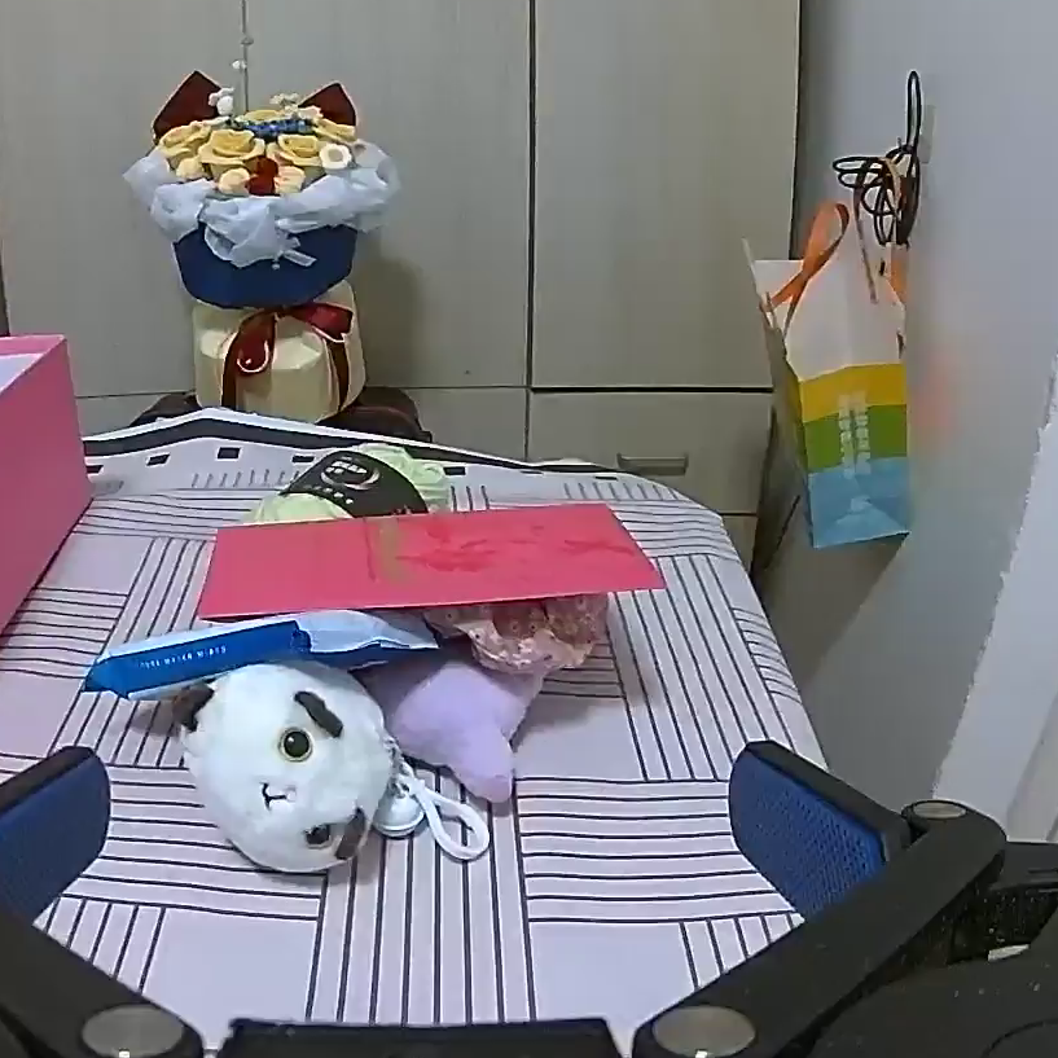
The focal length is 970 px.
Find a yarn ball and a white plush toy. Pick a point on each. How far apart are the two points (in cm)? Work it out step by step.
Yarn ball: pixel (359, 478), depth ≈ 45.7 cm
White plush toy: pixel (288, 767), depth ≈ 30.3 cm
Difference across the image ≈ 10.3 cm
Depth difference = 45.7 - 30.3 = 15.4 cm
Straight-line distance = √(difference across the image² + depth difference²) = √(10.3² + 15.4²) = 18.5 cm
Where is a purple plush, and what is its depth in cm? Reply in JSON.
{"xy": [462, 721], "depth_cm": 36.6}
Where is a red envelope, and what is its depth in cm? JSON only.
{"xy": [430, 562], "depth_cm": 38.7}
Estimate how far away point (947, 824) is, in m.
0.080
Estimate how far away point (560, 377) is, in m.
1.256
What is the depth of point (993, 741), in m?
0.709
